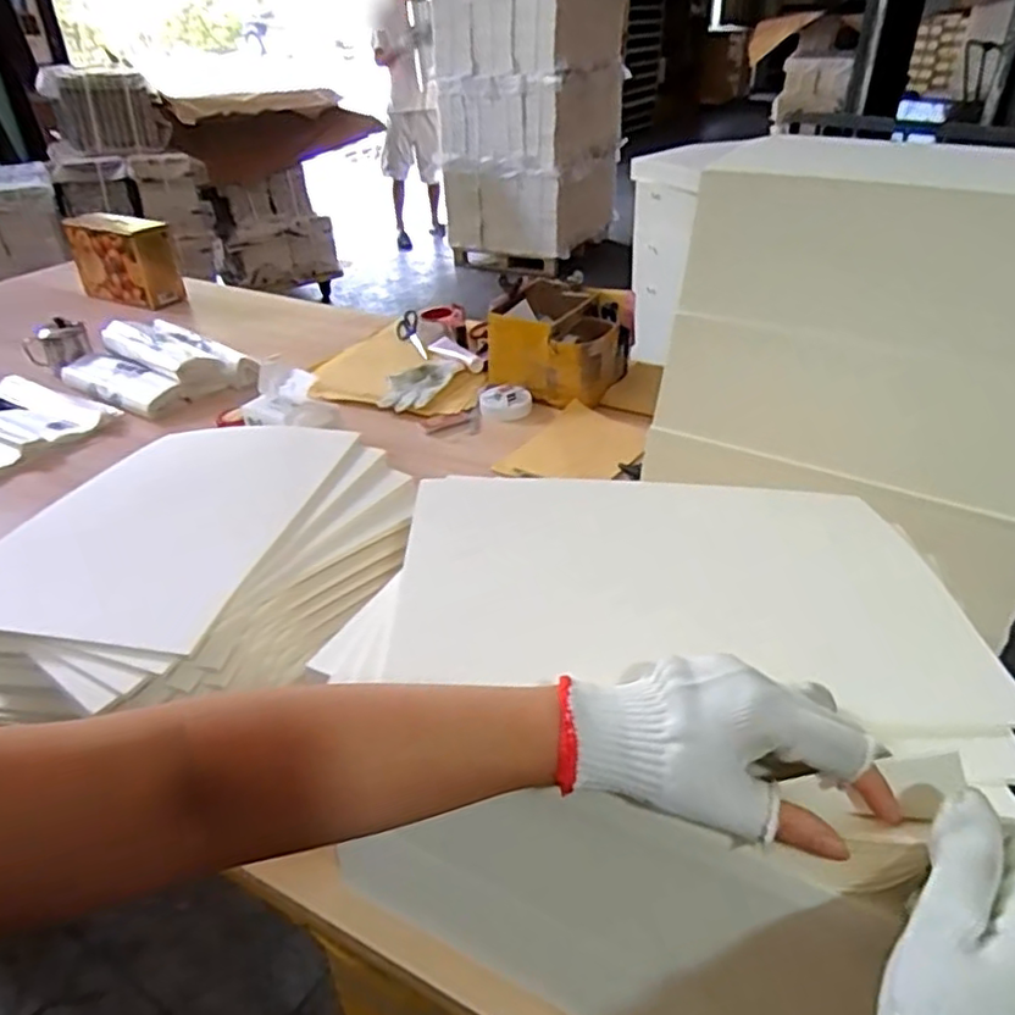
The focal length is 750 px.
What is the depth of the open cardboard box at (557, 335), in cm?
155.6
